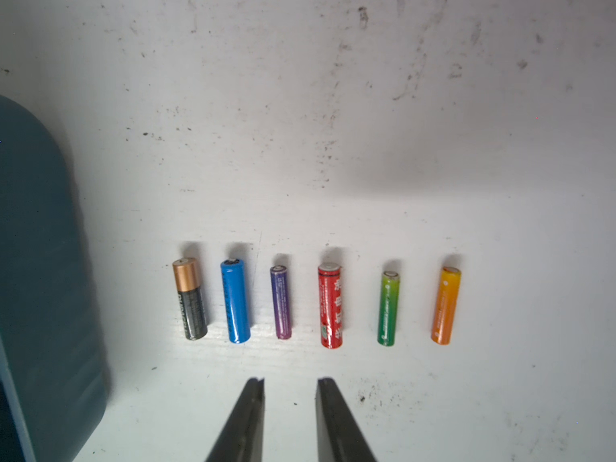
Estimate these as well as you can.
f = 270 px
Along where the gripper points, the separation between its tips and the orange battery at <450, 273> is 7 cm.
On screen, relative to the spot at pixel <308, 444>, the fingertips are higher.
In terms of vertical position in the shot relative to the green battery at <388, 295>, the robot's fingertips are further down.
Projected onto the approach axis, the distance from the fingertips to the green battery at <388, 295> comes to 7 cm.
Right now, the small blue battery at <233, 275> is 8 cm from the gripper tips.
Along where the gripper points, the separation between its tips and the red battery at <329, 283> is 7 cm.
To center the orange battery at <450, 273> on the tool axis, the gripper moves 9 cm right and 0 cm up.
